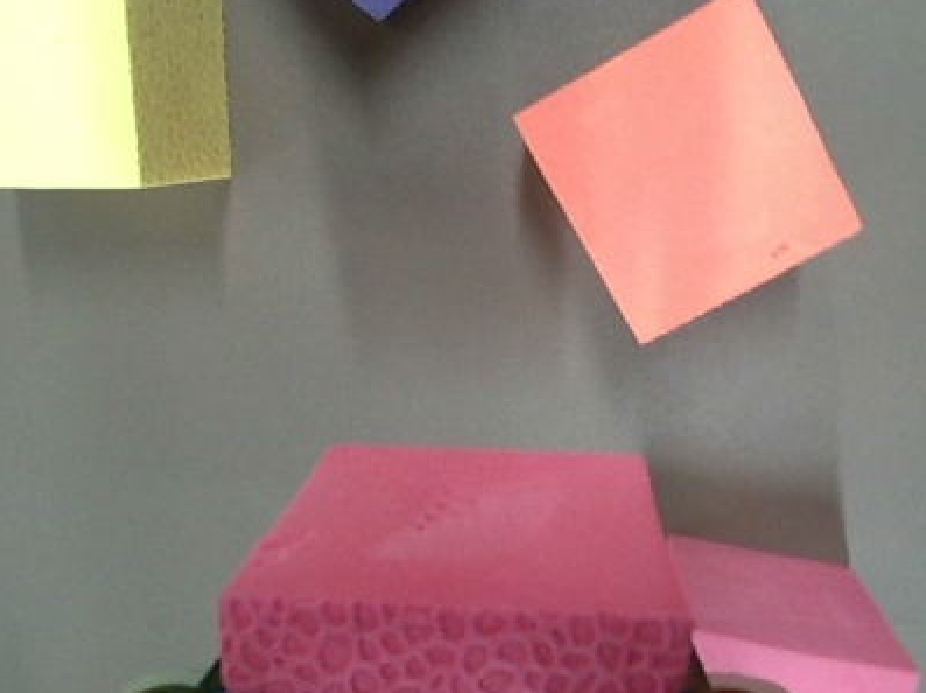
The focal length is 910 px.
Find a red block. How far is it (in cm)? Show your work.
Pixel: (456, 633)
Opposite edges: (222, 655), (689, 655)
Span in pixels = 689 - 222 = 467 px
True span ≈ 5.9 cm
Depth = focal length · true span / span in pixels = 910 · 5.9 / 467 = 11.5 cm
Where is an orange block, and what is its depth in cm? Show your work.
Pixel: (684, 159)
Opposite edges: (629, 50), (754, 285)
Span in pixels = √((754 - 629)² + (285 - 50)²) = 266 px
True span ≈ 6.1 cm
Depth = focal length · true span / span in pixels = 910 · 6.1 / 266 = 20.9 cm
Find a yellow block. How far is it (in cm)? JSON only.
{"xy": [50, 54], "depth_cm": 20.9}
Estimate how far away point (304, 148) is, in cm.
27.1
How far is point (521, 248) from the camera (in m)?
0.27
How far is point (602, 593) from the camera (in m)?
0.12
